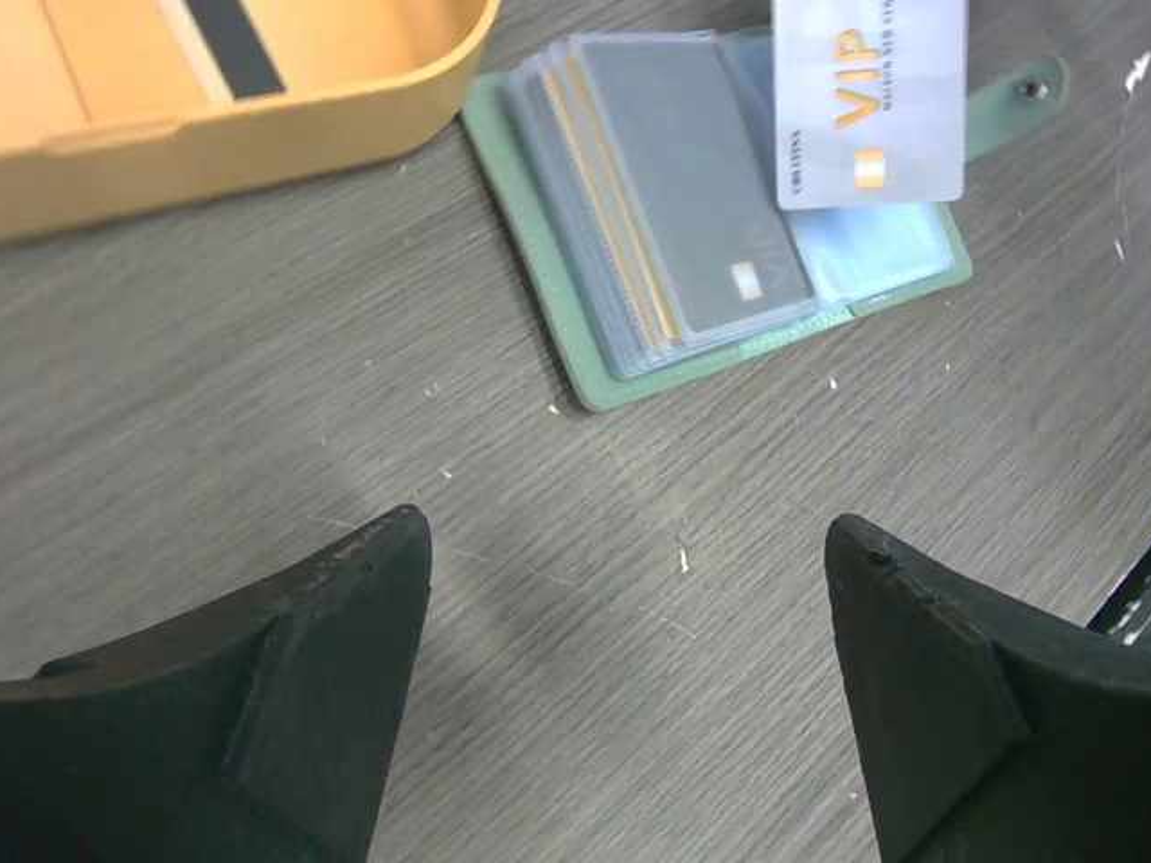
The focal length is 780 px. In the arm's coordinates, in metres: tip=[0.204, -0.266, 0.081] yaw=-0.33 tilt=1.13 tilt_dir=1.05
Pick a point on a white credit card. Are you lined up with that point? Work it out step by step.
White credit card: pixel (869, 53)
Where the gripper would land if lowered vertically: (536, 552)
Offset right in the picture ≈ 0.079 m
Offset up in the picture ≈ 0.139 m
Picture right, in the arm's axes = (cos(yaw), sin(yaw)) = (cos(-0.33), sin(-0.33)) = (0.946, -0.324)
Picture up, in the arm's axes = (-sin(yaw), cos(yaw)) = (0.324, 0.946)
Move = offset right * picture right + offset up * picture up = 0.079 * (0.946, -0.324) + 0.139 * (0.324, 0.946) = (0.120, 0.106) m
Goal = tip + move = (0.204, -0.266) + (0.120, 0.106) = (0.324, -0.160) m
Length of the move = sqrt(0.120^2 + 0.106^2) = 0.160 m
Lined up (within 0.02 m)? 0.160 >= 0.02, so no
